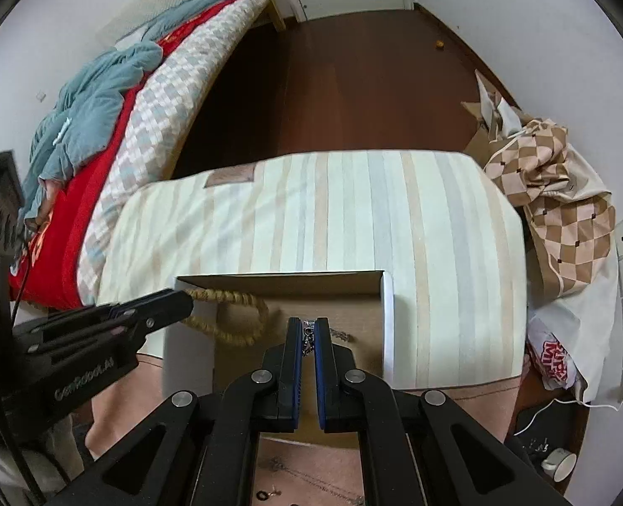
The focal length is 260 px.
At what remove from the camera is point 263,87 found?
1.127m

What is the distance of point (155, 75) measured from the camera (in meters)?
0.528

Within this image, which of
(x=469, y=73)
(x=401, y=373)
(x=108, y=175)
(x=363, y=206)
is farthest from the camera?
(x=469, y=73)

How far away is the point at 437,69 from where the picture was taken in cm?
89.9

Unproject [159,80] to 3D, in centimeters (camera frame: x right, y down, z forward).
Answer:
(-42.7, -49.4, 51.3)

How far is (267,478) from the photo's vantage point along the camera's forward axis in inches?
7.29

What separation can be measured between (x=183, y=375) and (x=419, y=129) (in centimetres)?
98.1

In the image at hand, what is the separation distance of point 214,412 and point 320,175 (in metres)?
0.260

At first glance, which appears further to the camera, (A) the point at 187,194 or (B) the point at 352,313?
(A) the point at 187,194

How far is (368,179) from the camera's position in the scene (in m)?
0.263

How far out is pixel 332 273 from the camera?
0.172 metres

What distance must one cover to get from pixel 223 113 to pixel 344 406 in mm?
1380

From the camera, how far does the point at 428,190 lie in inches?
9.42

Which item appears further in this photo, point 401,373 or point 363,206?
point 363,206

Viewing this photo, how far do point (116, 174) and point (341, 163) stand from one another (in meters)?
0.461

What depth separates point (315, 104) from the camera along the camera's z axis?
0.976 m

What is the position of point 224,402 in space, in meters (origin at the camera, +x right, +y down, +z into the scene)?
(-0.025, 0.043, 0.062)

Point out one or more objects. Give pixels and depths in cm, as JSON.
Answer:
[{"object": "open box", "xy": [386, 310], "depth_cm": 15.2}]
